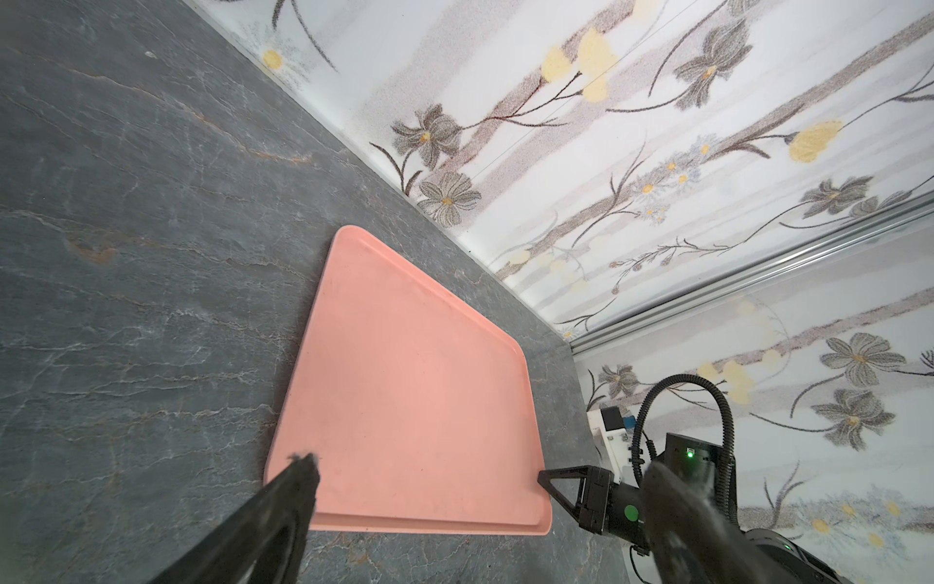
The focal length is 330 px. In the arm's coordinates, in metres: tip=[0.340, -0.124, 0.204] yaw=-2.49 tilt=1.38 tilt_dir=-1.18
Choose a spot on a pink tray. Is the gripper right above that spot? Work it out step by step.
Pink tray: at (404, 378)
Where the gripper would land: (186, 557)
Gap right in the picture ≈ 0.123 m
Gap up in the picture ≈ 0.155 m
Picture right, in the arm's axes = (cos(yaw), sin(yaw)) = (cos(-2.49), sin(-2.49)) = (-0.795, -0.606)
Picture up, in the arm's axes = (-sin(yaw), cos(yaw)) = (0.606, -0.795)
Move = gap right · picture right + gap up · picture up = 0.123 · (-0.795, -0.606) + 0.155 · (0.606, -0.795) = (-0.004, -0.198) m
New position = tip + move = (0.340, -0.124) + (-0.004, -0.198) = (0.336, -0.322) m
Length of the move = √((-0.004)² + (-0.198)²) = 0.198 m
Lined up (within 0.02 m)? 0.198 ≥ 0.02, so no
